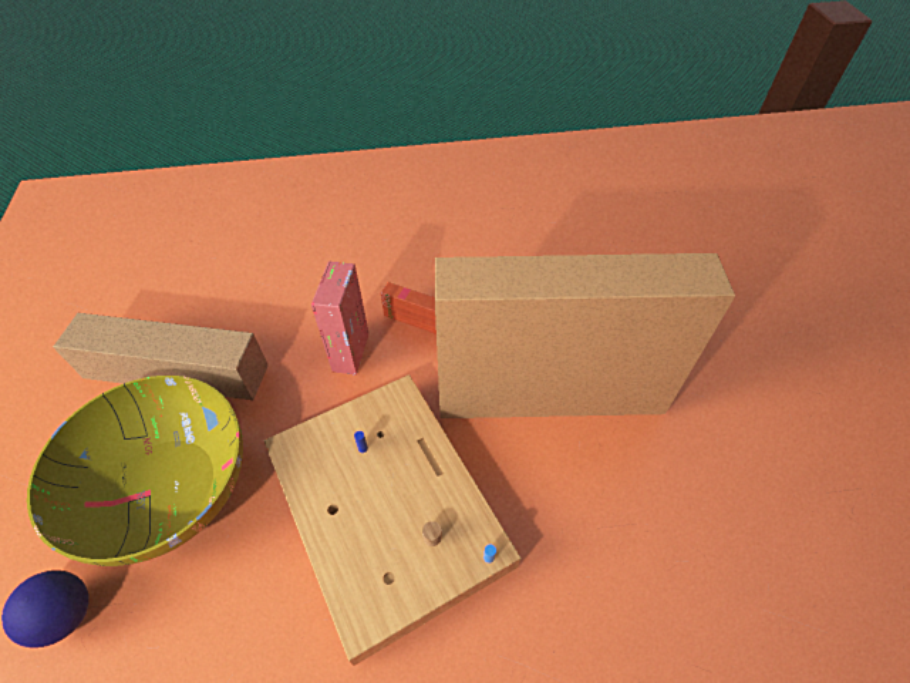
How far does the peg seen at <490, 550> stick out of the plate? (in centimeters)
1.5
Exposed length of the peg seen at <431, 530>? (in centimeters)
1.3
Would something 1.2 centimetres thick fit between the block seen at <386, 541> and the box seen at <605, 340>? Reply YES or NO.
NO
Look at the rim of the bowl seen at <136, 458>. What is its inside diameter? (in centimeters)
13.0
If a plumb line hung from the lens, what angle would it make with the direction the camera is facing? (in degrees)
37
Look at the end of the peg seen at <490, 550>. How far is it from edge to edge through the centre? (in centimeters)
0.7
